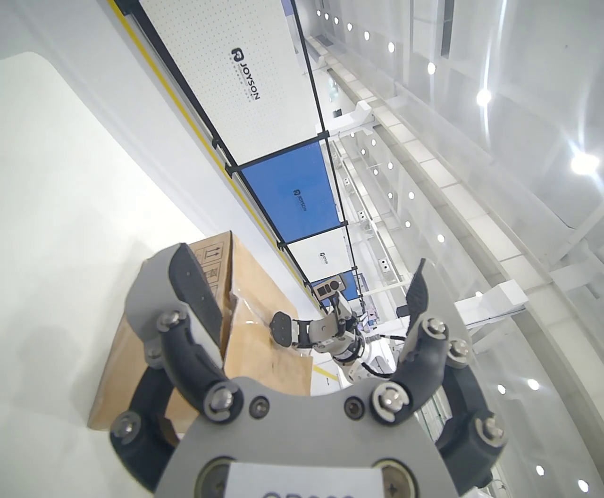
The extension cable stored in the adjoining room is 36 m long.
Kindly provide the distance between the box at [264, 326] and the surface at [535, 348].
6.29 m.

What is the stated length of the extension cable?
The extension cable is stated to be 36 m long.

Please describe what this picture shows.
The picture shows an open two-fingered robotic gripper in the foreground, with a cardboard box on a white surface, another robotic gripper near the box, and a row of white and blue partition panels in a brightly lit indoor space.

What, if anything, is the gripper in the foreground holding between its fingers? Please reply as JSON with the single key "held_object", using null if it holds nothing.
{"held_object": null}

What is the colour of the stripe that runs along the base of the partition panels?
The stripe is yellow.

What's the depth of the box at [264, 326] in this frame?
0.36 m.

